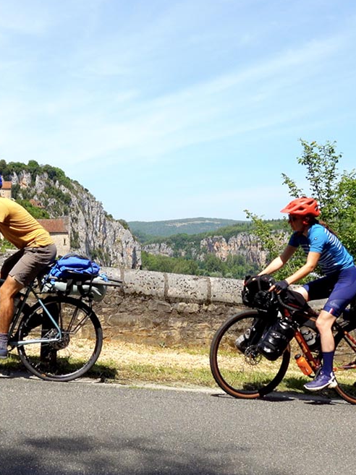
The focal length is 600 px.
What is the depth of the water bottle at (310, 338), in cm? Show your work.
Edges: (305, 325), (317, 351)
Real size ≈ 26.8 cm
Apparent size = √((317 − 305)² + (351 − 325)²) = 29 px
Distance from the camera = focal length × real size / apparent size = 600 × 26.8 / 29 = 554.5 cm
